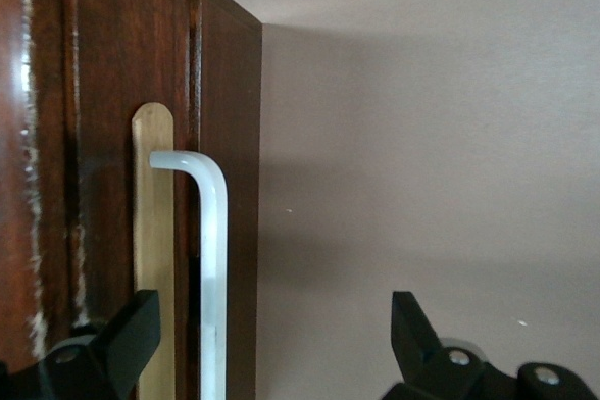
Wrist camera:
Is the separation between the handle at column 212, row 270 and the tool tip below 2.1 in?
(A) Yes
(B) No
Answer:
A
